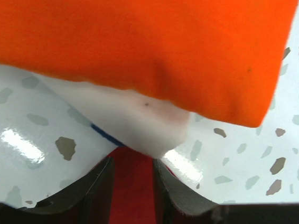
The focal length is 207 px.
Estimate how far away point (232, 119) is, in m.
0.109
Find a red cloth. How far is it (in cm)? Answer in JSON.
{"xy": [130, 211], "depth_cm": 18.0}
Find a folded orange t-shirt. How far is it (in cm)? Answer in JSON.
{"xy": [130, 47], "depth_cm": 7.7}
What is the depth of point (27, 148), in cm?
15.9
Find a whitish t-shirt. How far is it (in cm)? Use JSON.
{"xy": [135, 116], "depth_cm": 10.8}
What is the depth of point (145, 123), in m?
0.110
